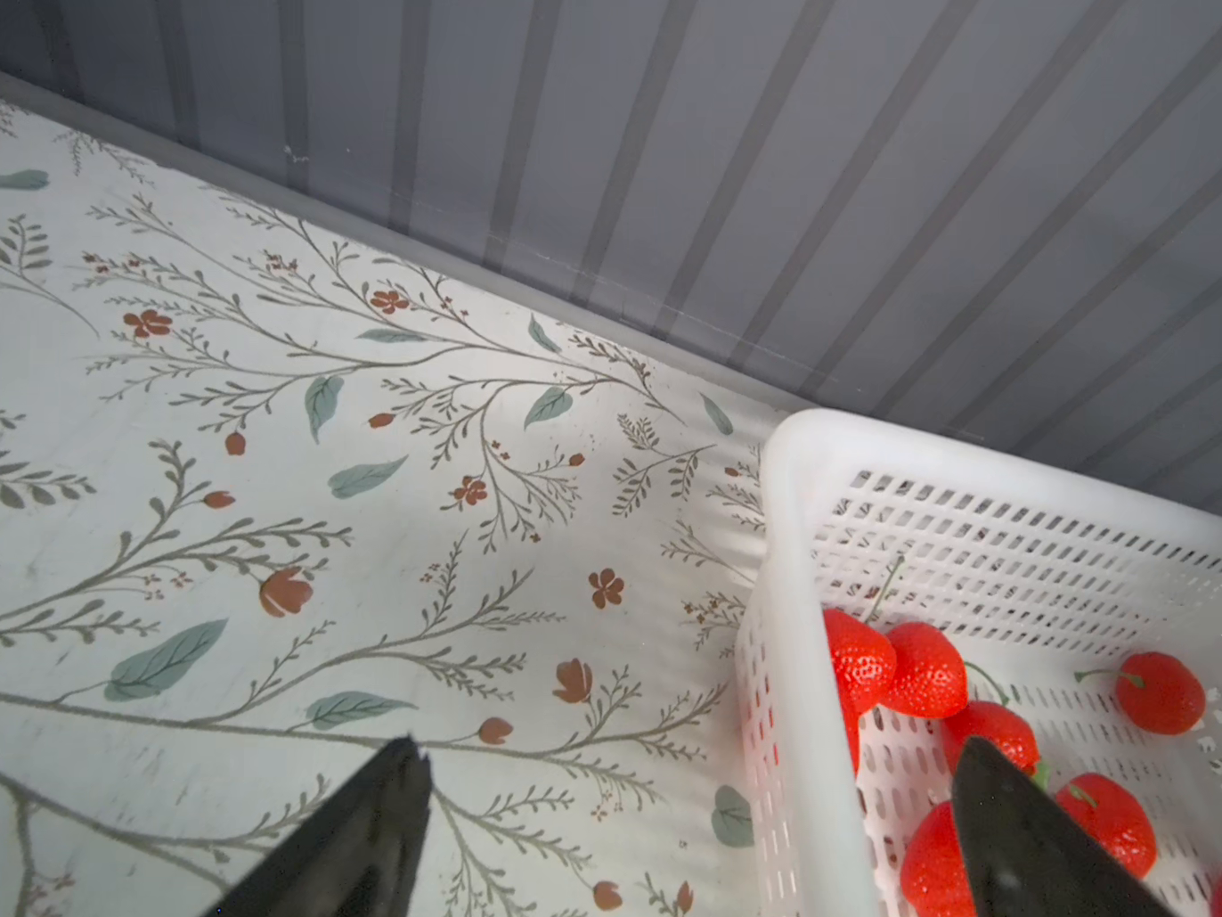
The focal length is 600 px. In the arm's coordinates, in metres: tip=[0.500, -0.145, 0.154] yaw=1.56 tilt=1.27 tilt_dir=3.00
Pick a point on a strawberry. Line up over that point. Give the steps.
Strawberry: pixel (932, 692)
Where the gripper would land: (511, 903)
Gap right in the picture ≈ 0.156 m
Gap up in the picture ≈ 0.072 m
Picture right, in the arm's axes = (cos(yaw), sin(yaw)) = (cos(1.56), sin(1.56)) = (0.011, 1.000)
Picture up, in the arm's axes = (-sin(yaw), cos(yaw)) = (-1.000, 0.011)
Move = gap right × picture right + gap up × picture up = 0.156 × (0.011, 1.000) + 0.072 × (-1.000, 0.011) = (-0.070, 0.157) m
New position = tip + move = (0.500, -0.145) + (-0.070, 0.157) = (0.430, 0.012) m
Distance to move = √((-0.070)² + 0.157²) = 0.172 m
Lined up already (within 0.02 m)? 0.172 ≥ 0.02, so no
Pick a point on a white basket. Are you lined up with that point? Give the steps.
White basket: pixel (1056, 570)
Where the gripper would land: (511, 903)
Gap right in the picture ≈ 0.219 m
Gap up in the picture ≈ 0.122 m
Picture right, in the arm's axes = (cos(yaw), sin(yaw)) = (cos(1.56), sin(1.56)) = (0.011, 1.000)
Picture up, in the arm's axes = (-sin(yaw), cos(yaw)) = (-1.000, 0.011)
Move = gap right × picture right + gap up × picture up = 0.219 × (0.011, 1.000) + 0.122 × (-1.000, 0.011) = (-0.120, 0.220) m
New position = tip + move = (0.500, -0.145) + (-0.120, 0.220) = (0.380, 0.075) m
Distance to move = √((-0.120)² + 0.220²) = 0.251 m
Lined up (within 0.02 m)? 0.251 ≥ 0.02, so no
